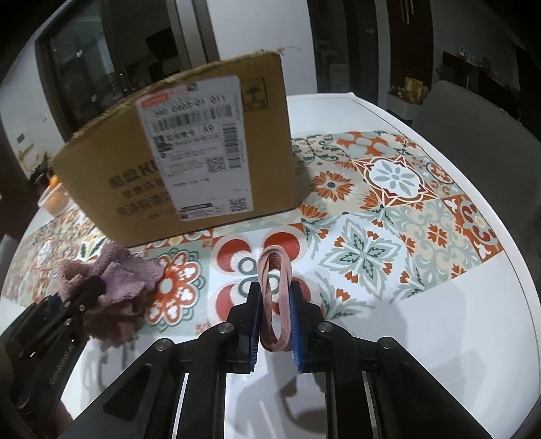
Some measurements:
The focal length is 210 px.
In this picture, how far from the camera is point (301, 184), in inches? About 9.4 in
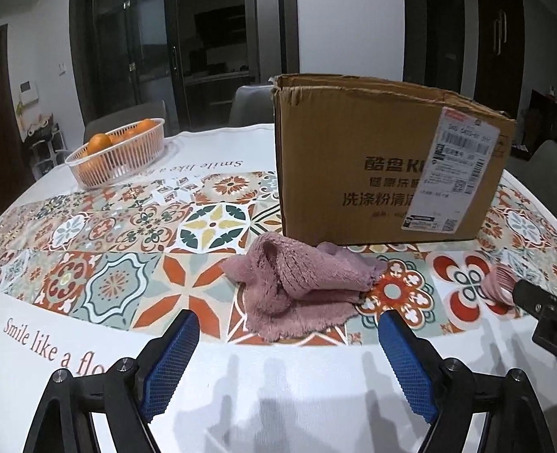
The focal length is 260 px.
In this picture, how far from the camera is point (170, 435), in inches? About 4.5 in
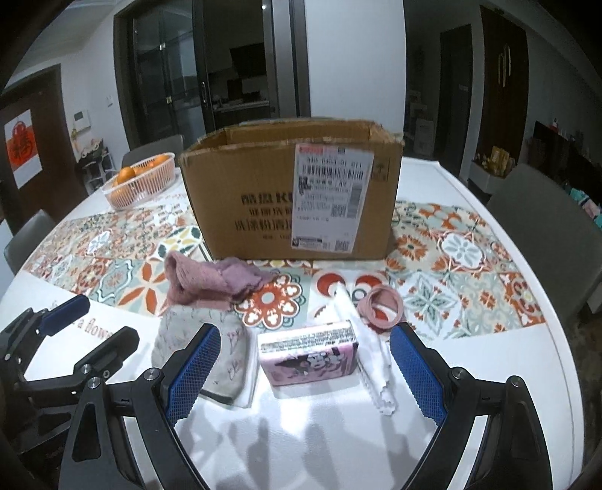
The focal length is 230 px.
In this picture, how far from the camera is point (371, 396), in inches? About 6.5 in
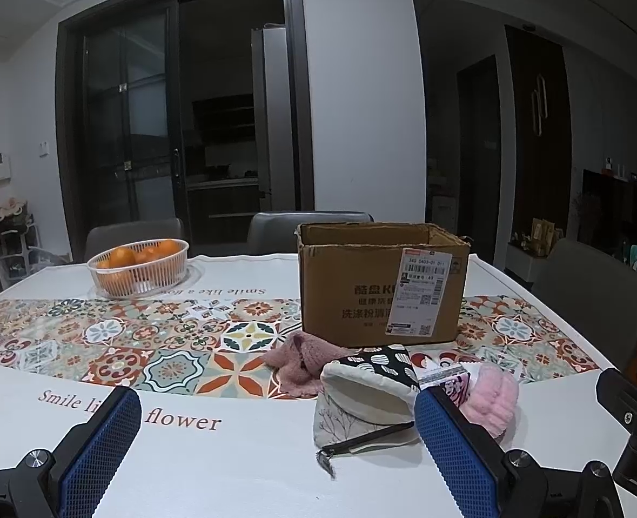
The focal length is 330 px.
In this picture, how far from the camera is point (465, 270), in inches? About 17.0 in
